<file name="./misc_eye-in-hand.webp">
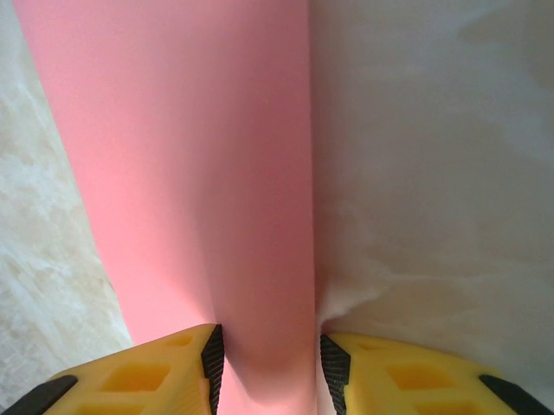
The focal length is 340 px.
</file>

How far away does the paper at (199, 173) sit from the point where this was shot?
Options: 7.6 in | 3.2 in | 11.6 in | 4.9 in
3.2 in
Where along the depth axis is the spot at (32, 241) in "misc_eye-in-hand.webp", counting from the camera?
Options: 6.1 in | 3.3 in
6.1 in
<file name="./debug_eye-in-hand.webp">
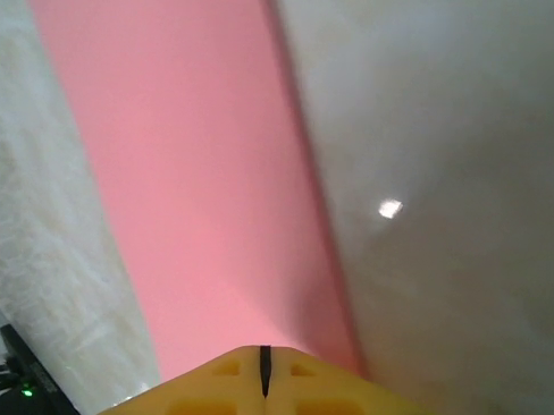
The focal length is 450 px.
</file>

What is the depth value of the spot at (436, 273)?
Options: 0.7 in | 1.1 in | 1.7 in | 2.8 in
2.8 in
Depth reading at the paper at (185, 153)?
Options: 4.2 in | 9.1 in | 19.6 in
4.2 in
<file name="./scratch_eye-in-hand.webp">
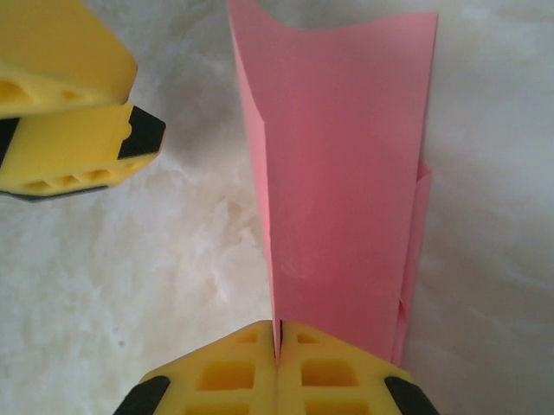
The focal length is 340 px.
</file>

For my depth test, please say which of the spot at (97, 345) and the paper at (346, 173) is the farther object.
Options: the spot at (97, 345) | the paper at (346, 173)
the spot at (97, 345)
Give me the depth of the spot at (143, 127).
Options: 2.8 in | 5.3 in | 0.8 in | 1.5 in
5.3 in
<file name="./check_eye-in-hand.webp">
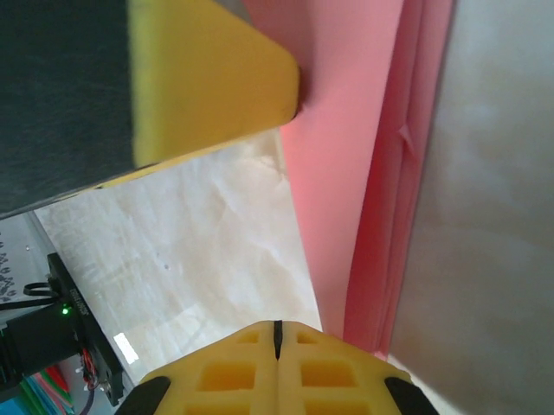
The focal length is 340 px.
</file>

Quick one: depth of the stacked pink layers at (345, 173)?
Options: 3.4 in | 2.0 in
3.4 in
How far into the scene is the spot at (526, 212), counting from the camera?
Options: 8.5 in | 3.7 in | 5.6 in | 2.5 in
2.5 in
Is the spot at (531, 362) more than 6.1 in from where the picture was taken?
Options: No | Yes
No
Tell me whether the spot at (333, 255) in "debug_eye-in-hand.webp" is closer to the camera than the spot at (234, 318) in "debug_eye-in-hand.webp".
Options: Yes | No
Yes
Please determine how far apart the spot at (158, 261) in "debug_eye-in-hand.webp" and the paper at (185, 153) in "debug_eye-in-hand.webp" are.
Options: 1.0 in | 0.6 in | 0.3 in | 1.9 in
1.9 in
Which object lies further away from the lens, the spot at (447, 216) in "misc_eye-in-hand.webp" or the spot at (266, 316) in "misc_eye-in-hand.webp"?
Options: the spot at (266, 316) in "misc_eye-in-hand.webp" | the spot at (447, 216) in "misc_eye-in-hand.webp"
the spot at (266, 316) in "misc_eye-in-hand.webp"
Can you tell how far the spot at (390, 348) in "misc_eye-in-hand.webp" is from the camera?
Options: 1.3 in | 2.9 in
2.9 in
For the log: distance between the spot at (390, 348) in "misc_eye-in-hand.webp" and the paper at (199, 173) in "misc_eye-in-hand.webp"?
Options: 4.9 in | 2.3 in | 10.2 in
2.3 in
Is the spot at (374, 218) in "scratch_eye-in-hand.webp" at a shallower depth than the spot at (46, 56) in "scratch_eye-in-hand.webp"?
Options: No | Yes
No
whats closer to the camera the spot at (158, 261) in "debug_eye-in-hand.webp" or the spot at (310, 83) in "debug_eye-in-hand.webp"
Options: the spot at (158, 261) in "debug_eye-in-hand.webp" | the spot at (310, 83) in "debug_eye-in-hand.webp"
the spot at (310, 83) in "debug_eye-in-hand.webp"
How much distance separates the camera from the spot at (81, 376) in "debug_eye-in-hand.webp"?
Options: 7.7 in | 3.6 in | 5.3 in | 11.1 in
11.1 in
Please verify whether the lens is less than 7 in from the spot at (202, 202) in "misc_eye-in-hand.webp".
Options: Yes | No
Yes
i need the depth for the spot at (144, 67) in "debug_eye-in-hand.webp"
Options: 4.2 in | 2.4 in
4.2 in
